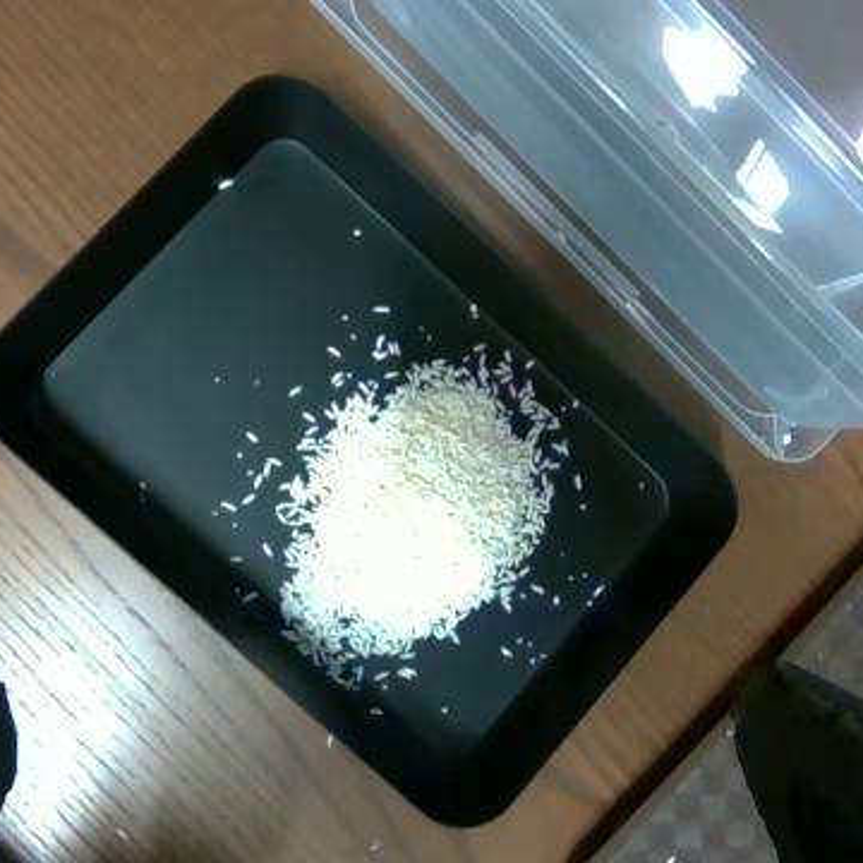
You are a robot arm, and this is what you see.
(1) How much reach is still needed along the approach axis to get level with the black tray near (281,236)?
(A) 483 millimeters
(B) 1432 millimeters
(C) 832 millimeters
(D) 280 millimeters
Solution: (D) 280 millimeters
(2) Tell me the sideways offset of the black tray near (281,236) relative to the end effector.
(A) right: 39 millimeters
(B) left: 39 millimeters
Solution: (B) left: 39 millimeters
